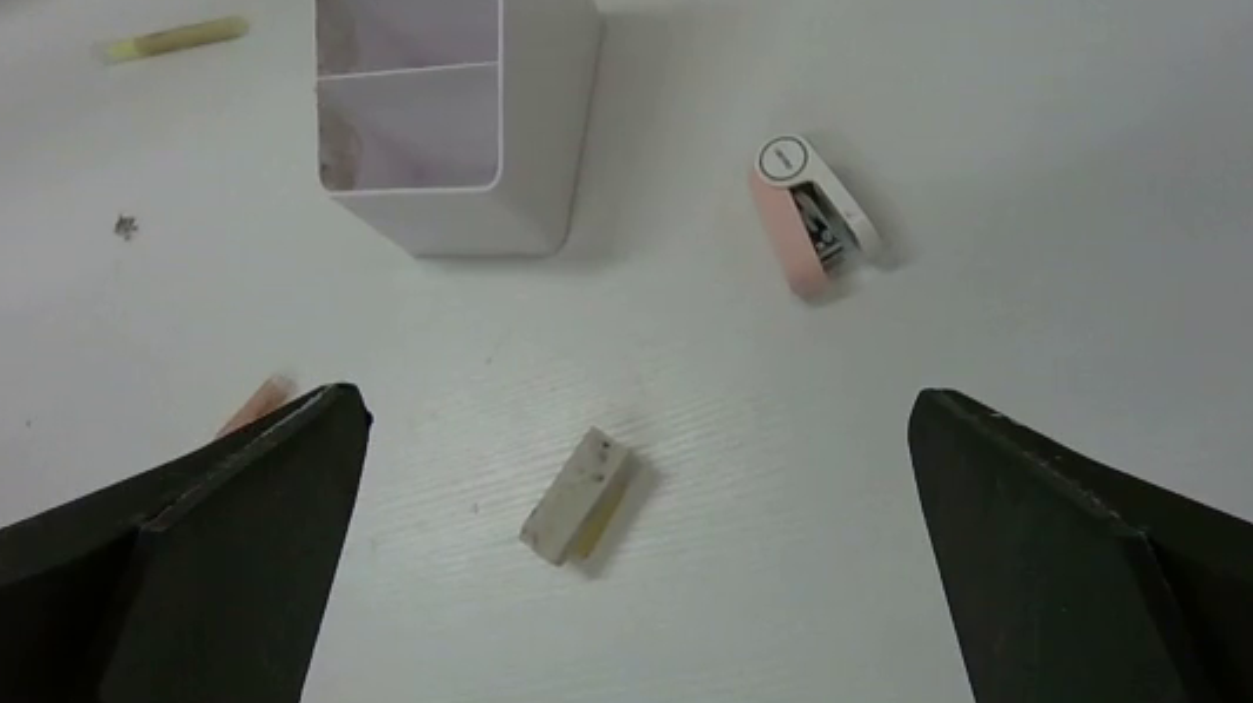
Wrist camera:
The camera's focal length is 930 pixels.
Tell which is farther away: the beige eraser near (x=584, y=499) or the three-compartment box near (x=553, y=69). That's the three-compartment box.
